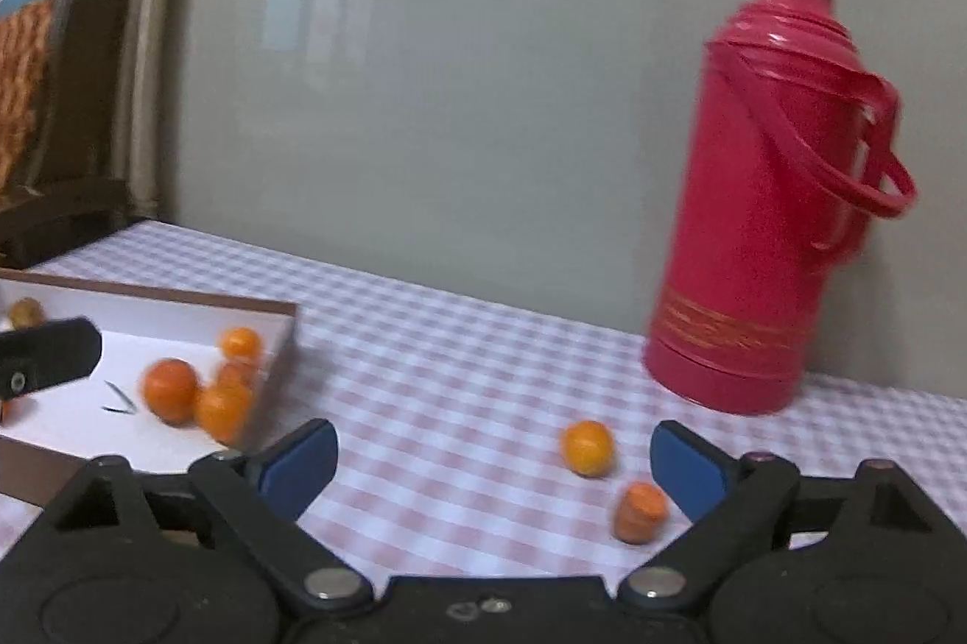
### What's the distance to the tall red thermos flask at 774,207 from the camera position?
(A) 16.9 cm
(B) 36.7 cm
(B) 36.7 cm

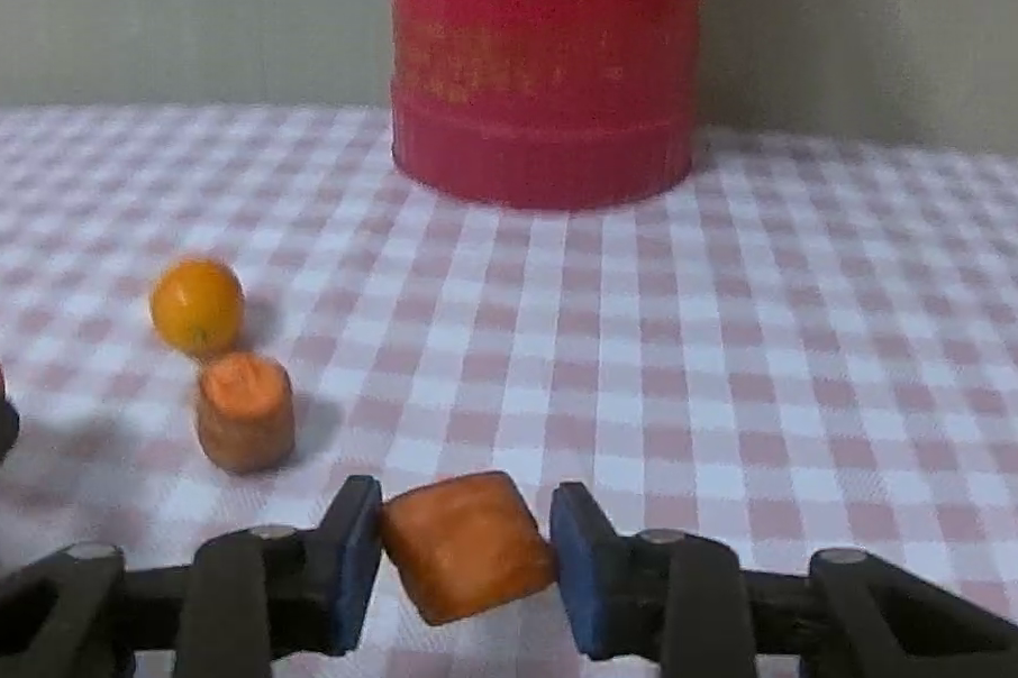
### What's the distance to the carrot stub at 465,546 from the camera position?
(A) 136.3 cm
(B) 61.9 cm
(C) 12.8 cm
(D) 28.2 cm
(C) 12.8 cm

